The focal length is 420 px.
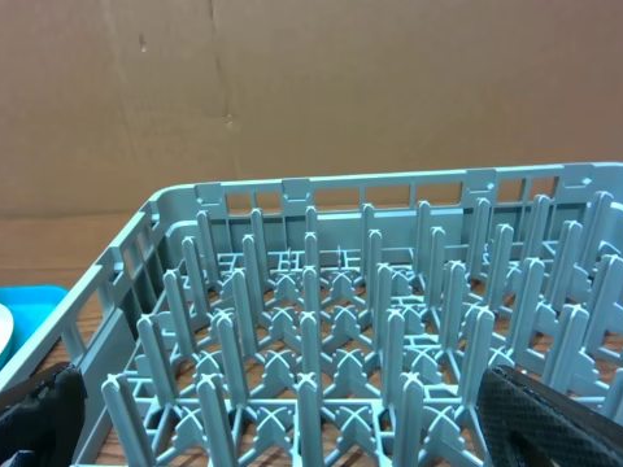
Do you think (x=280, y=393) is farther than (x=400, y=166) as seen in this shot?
No

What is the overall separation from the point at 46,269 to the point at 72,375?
512mm

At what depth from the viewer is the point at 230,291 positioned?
41.5 cm

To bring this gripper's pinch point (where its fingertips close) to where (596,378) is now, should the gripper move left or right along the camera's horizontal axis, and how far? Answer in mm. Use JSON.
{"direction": "right", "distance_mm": 205}

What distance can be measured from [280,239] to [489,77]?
33.9cm

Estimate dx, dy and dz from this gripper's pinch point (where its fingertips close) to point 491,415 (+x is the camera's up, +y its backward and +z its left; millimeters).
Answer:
(-5, 1, -46)

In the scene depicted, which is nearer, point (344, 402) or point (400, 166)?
point (344, 402)

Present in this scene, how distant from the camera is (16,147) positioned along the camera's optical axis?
61.2 centimetres

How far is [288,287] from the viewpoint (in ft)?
1.42

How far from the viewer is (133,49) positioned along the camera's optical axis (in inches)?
21.28

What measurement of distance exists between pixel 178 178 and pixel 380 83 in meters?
0.32

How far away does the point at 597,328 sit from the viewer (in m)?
0.34

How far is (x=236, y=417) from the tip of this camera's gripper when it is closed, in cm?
22.3

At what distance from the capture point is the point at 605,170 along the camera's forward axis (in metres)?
0.43

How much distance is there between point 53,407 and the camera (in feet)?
0.26

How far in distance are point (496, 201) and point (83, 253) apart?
1.673 ft

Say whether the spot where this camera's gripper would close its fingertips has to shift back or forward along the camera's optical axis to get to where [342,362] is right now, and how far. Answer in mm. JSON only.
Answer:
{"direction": "forward", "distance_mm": 232}

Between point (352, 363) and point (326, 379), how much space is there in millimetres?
26

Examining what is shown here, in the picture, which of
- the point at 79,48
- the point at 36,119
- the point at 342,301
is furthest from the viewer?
the point at 36,119

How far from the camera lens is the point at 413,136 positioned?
0.58 meters

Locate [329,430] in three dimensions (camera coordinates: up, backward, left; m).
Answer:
(-0.136, -0.293, -0.012)

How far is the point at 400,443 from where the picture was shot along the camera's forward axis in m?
0.25

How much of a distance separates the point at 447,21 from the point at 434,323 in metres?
0.36

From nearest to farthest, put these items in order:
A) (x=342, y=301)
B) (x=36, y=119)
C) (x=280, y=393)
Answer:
(x=280, y=393)
(x=342, y=301)
(x=36, y=119)

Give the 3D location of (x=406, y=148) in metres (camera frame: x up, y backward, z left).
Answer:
(0.117, -0.592, -0.131)

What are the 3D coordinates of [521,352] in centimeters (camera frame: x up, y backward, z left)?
(-9.2, -33.7, -16.2)

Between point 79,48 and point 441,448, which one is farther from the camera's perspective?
point 79,48
